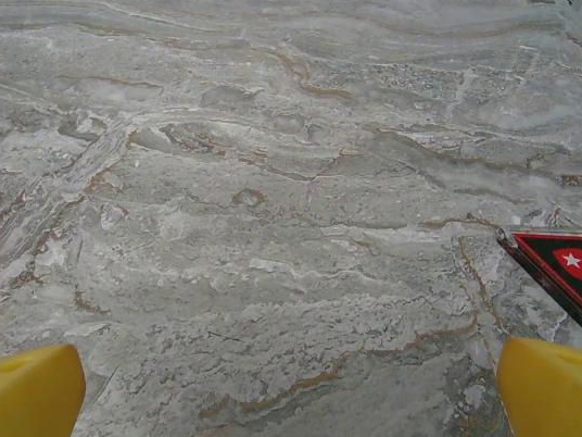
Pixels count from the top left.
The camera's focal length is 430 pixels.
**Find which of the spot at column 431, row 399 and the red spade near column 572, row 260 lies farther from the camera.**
The red spade near column 572, row 260

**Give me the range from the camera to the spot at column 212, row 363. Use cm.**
15.4 cm

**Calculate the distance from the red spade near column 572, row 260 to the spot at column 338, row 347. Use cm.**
10.5 cm

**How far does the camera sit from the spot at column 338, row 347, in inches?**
6.2 in

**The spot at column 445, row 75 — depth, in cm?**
26.3 cm

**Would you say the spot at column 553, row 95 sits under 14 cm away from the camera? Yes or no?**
No

